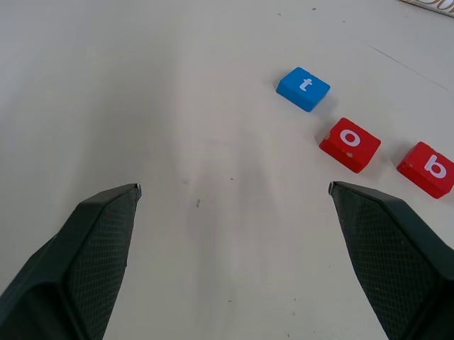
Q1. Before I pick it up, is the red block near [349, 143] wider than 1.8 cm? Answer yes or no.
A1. Yes

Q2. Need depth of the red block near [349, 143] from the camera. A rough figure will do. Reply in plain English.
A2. About 18 cm from the camera.

